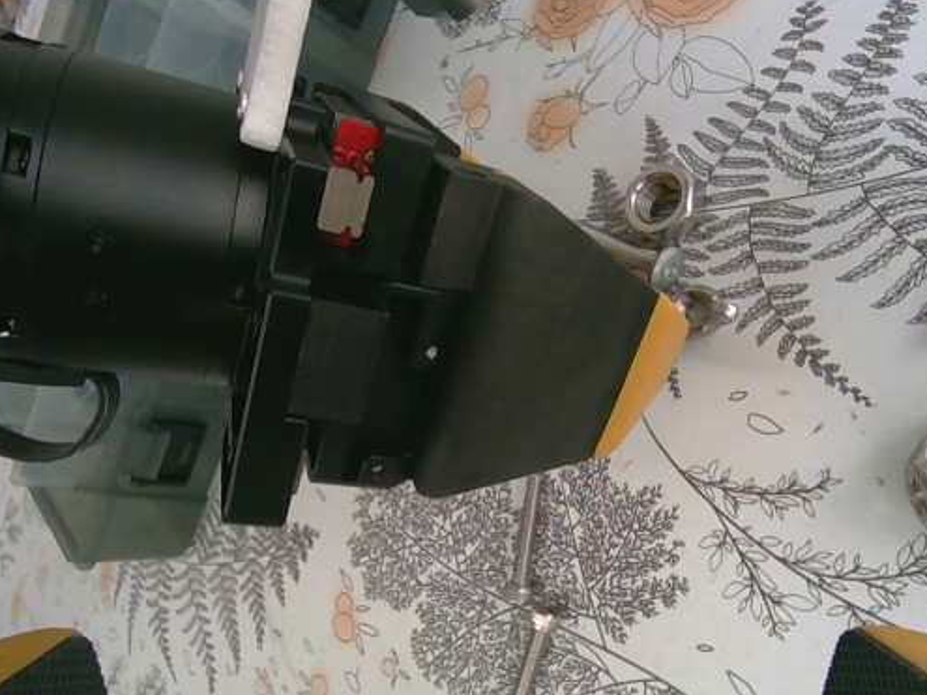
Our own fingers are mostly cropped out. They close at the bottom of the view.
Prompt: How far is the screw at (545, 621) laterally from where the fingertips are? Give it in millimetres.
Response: 21 mm to the right

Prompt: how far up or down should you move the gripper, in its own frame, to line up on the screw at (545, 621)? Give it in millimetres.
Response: 66 mm down

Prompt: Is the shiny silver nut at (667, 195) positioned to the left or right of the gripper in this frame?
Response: right

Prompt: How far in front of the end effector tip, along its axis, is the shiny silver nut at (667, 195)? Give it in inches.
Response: 5.1 in

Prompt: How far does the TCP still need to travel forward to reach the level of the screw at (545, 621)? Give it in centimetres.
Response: 7.8 cm

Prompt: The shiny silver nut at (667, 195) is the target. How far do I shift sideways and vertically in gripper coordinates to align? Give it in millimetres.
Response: 53 mm to the right; 33 mm up

